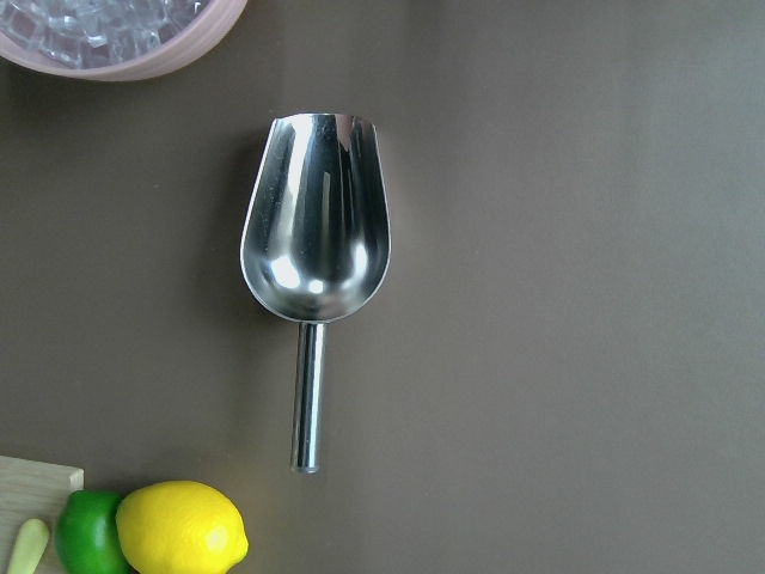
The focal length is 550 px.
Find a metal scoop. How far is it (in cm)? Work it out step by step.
Position in the image: (314, 254)
Opposite edges: (314, 114), (314, 471)
Size in the image = 471 - 114 = 357 px
Real size ≈ 23.7 cm
Distance from the camera = focal length · real size / size in the image = 550 · 23.7 / 357 = 36.5 cm
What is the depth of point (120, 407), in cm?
41.3
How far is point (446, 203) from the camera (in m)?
0.389
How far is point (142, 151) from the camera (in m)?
0.400
